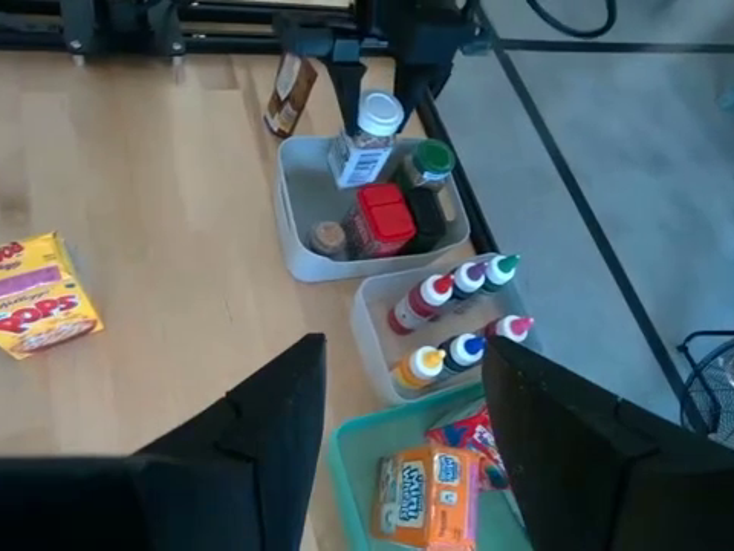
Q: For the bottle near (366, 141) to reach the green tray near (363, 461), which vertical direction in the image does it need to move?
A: down
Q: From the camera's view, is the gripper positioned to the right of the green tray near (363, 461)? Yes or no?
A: yes
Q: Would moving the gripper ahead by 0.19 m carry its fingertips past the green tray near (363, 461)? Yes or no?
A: no
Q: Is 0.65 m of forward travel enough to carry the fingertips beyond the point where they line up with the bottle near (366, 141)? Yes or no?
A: yes
